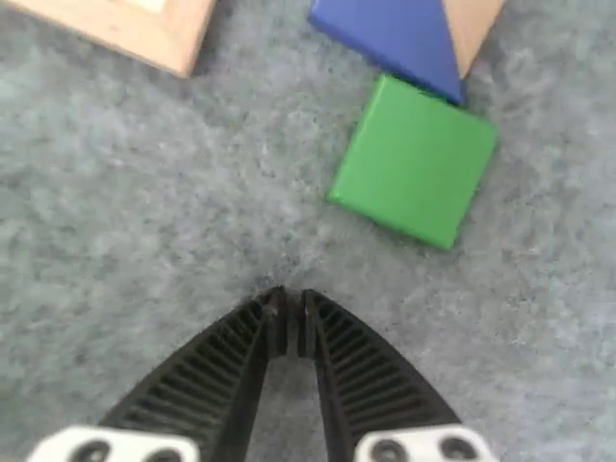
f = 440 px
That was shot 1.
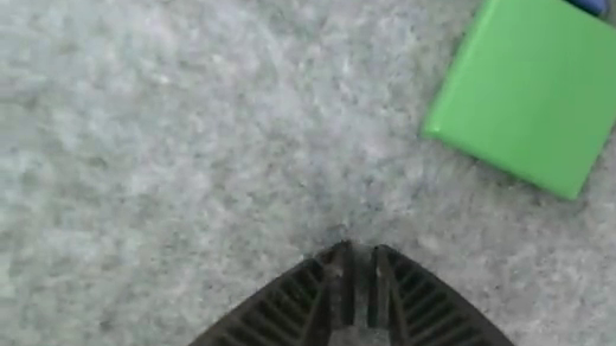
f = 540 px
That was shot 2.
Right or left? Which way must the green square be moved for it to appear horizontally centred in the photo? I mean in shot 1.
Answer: left
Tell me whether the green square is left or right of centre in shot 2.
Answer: right
